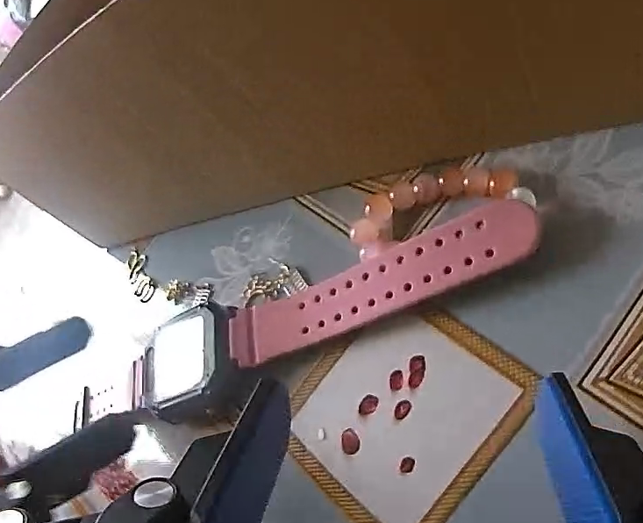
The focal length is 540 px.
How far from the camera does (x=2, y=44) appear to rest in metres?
1.431

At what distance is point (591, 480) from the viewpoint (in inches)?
2.86

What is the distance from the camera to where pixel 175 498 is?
0.074 metres

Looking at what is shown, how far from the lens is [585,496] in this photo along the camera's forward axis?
2.91 inches

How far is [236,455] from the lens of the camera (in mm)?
89

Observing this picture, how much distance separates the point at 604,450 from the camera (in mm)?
78

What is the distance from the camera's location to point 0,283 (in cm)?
169.0
